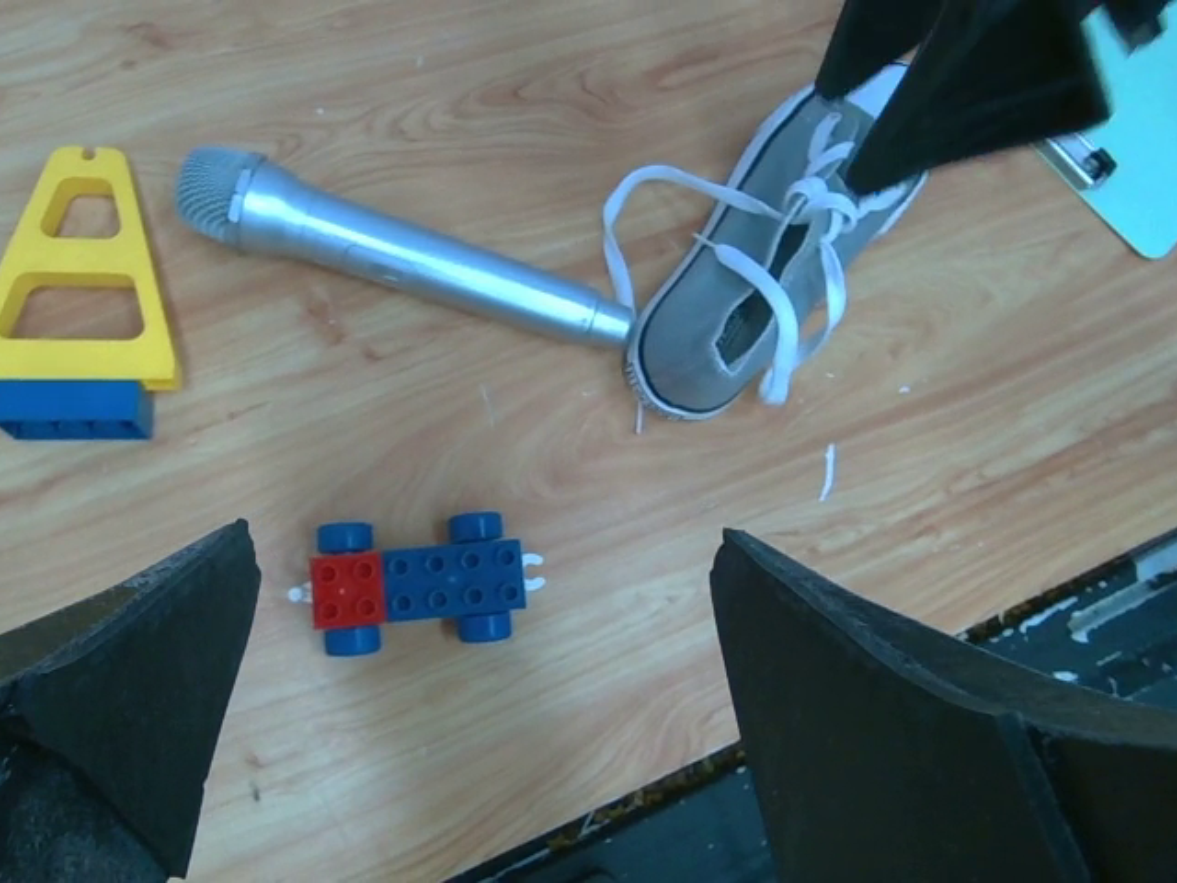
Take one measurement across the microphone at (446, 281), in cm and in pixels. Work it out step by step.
Actual size ~ 22.8 cm
Edges: (181, 174), (611, 347)
Size in pixels = sqrt((611 - 181)**2 + (347 - 174)**2) = 463 px
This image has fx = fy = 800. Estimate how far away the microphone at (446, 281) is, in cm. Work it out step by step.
Depth = focal length * actual size / size in pixels = 800 * 22.8 / 463 = 39.4 cm
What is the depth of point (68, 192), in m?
0.396
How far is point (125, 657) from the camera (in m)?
0.095
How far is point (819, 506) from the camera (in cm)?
44.2
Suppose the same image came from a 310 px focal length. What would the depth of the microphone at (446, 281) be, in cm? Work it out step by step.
Depth = focal length * actual size / size in pixels = 310 * 22.8 / 463 = 15.3 cm
